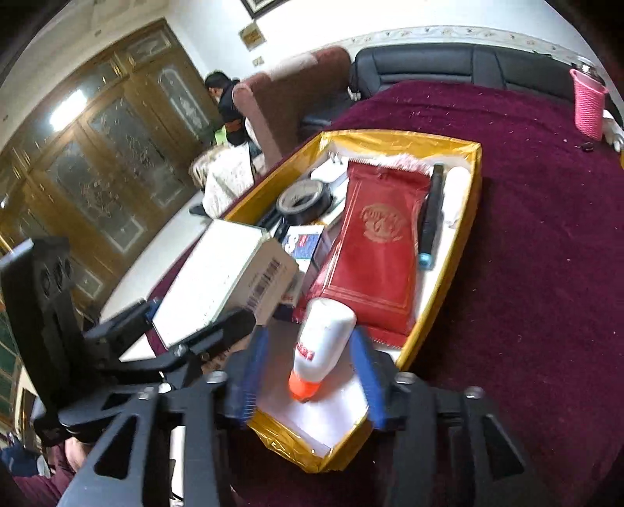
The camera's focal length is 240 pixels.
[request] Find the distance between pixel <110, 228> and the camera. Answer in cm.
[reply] 210.4 centimetres
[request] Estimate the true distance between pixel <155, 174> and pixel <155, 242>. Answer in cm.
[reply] 84.7 centimetres
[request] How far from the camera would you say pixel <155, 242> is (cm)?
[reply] 247.4 centimetres
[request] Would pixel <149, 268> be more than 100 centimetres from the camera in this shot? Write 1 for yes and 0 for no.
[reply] 1
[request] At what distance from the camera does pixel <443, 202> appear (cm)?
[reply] 18.3 centimetres
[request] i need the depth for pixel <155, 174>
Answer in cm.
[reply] 234.8 centimetres
